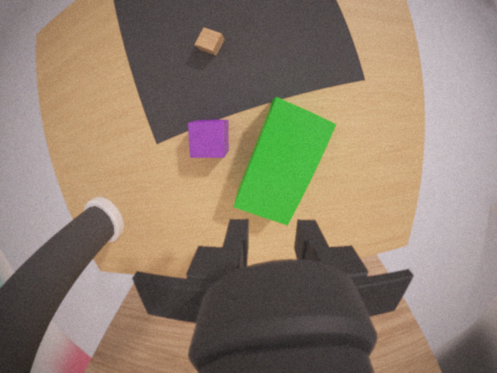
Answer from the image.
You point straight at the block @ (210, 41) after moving 7 centimetres to the left and 17 centimetres up.
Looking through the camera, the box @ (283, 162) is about 23 centimetres away.
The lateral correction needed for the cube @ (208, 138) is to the left.
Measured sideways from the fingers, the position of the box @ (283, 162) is 2 centimetres to the right.
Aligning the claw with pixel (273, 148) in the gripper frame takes 1 centimetre to the right and 4 centimetres up.
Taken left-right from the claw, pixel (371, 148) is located 16 centimetres to the right.
